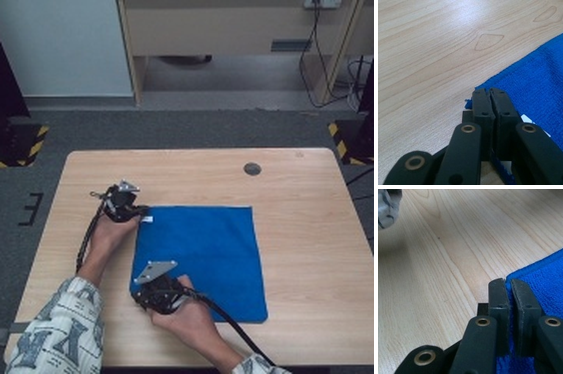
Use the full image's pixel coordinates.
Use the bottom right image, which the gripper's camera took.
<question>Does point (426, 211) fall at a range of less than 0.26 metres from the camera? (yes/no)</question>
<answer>yes</answer>
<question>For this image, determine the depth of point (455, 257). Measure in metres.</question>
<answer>0.154 metres</answer>
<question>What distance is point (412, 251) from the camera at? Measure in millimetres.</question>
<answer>169 millimetres</answer>
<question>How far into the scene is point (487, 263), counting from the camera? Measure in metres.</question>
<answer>0.144 metres</answer>
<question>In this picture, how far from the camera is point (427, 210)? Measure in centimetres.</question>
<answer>19.5 centimetres</answer>
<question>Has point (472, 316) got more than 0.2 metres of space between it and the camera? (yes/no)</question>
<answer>no</answer>
